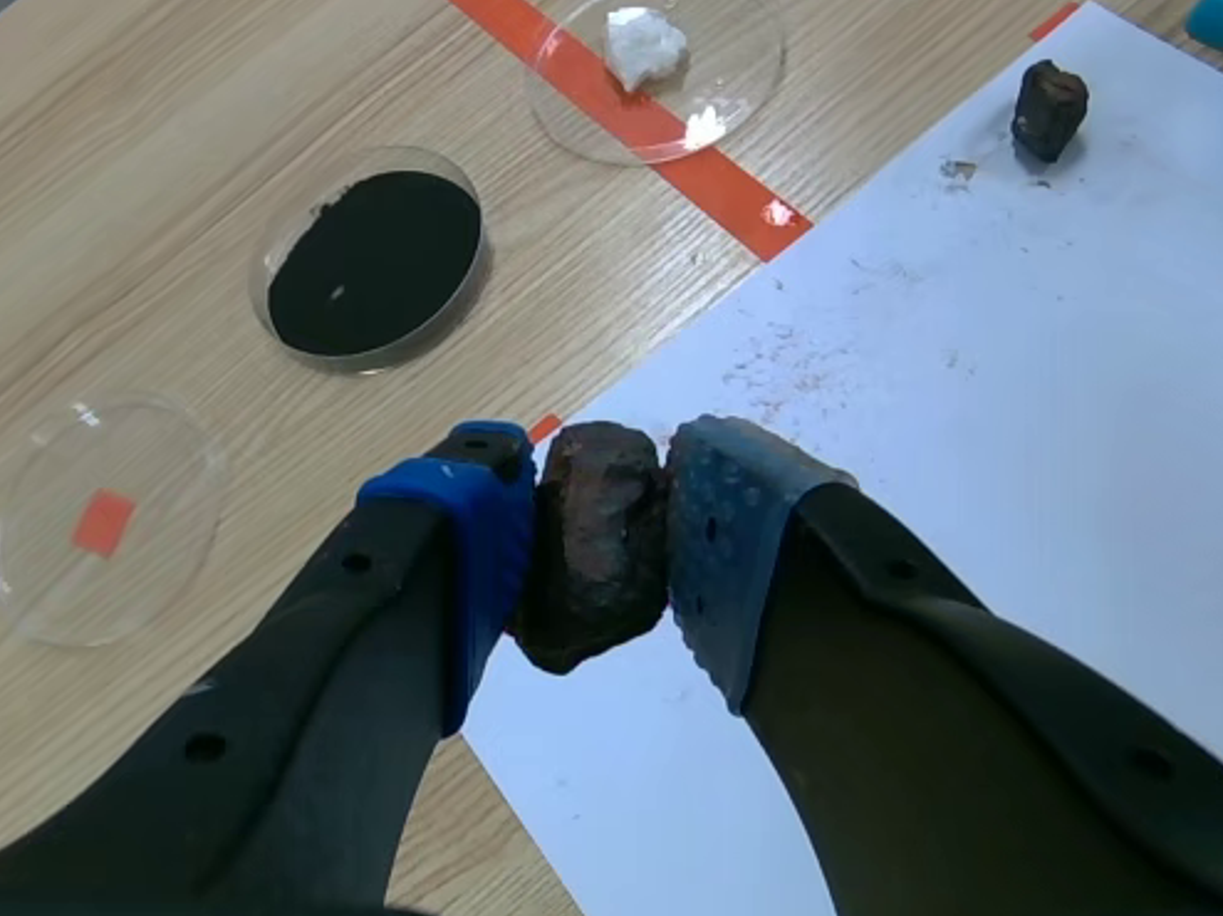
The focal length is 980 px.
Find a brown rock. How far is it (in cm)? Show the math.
Position in the image: (590, 568)
Opposite edges: (578, 665), (624, 427)
Apparent span = √((624 - 578)² + (665 - 427)²) = 242 px
Real span ≈ 3.7 cm
Distance = focal length × real span / apparent span = 980 × 3.7 / 242 = 15.0 cm
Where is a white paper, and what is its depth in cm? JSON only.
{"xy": [998, 350], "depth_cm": 27.5}
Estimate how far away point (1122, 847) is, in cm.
6.6
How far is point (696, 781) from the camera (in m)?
0.25
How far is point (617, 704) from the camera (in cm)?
26.5
